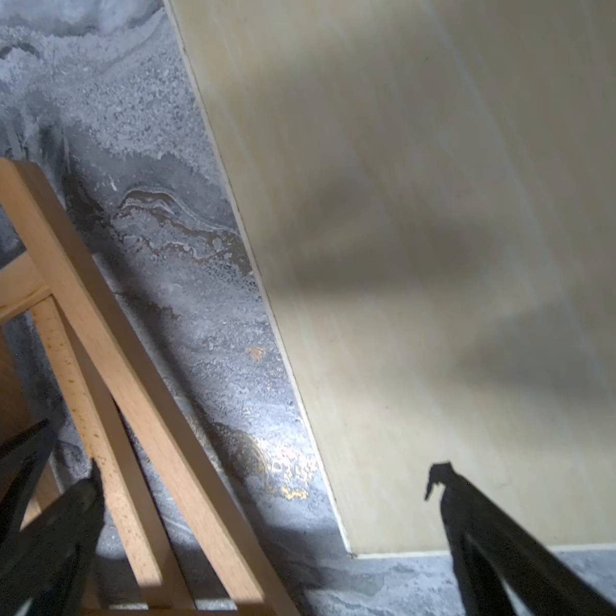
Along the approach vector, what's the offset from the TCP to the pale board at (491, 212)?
5.9 centimeters

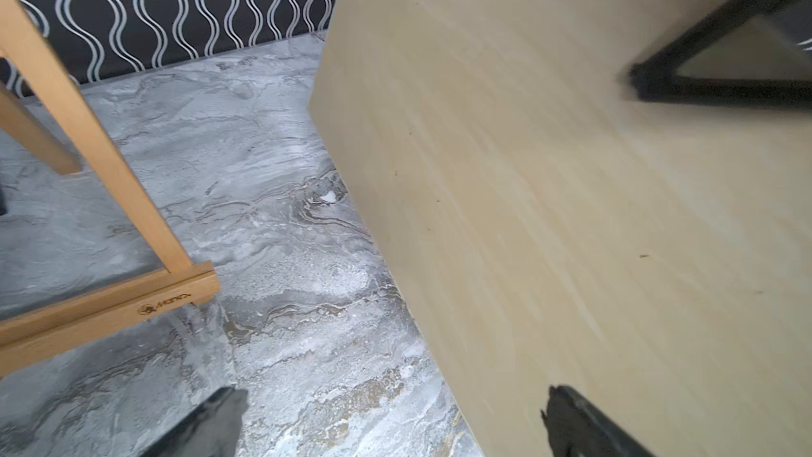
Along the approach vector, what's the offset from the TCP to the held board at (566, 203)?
11.4 centimeters

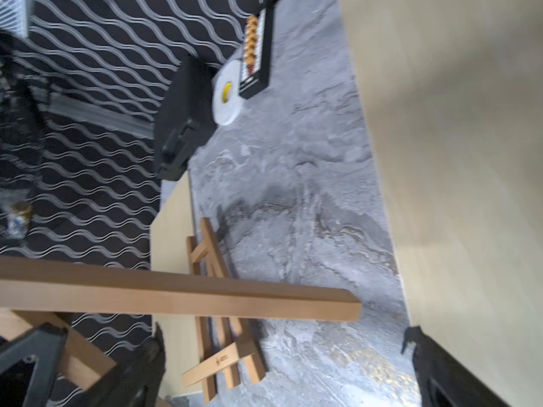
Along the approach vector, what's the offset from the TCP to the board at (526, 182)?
10.7 centimeters

